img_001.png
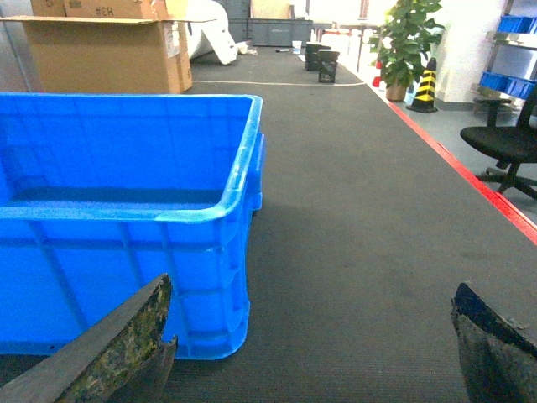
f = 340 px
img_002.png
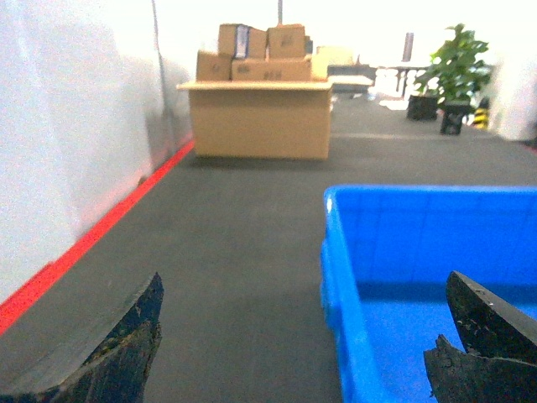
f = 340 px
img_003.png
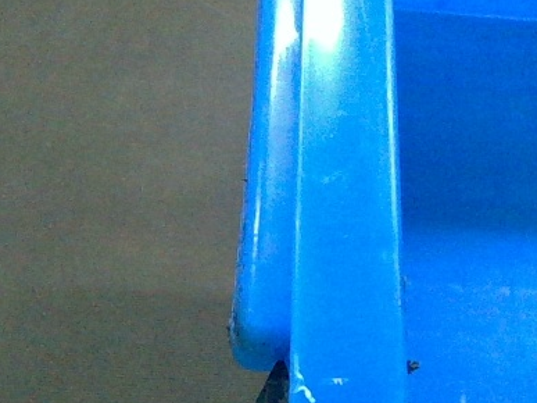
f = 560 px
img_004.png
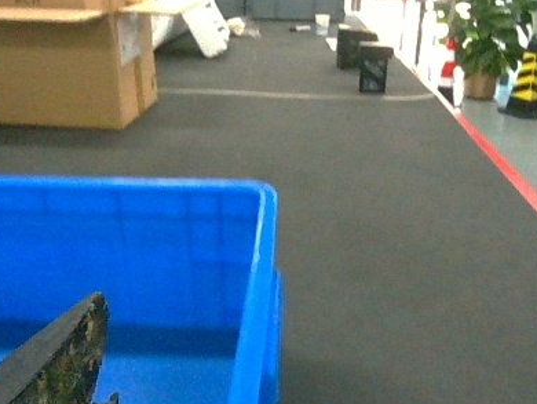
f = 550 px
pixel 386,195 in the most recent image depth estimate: 89.8 cm
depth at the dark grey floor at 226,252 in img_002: 64.8 cm
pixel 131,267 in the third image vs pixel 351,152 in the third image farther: pixel 131,267 in the third image
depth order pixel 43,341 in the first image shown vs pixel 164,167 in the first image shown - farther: pixel 164,167 in the first image shown
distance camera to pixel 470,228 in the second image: 47.9 cm
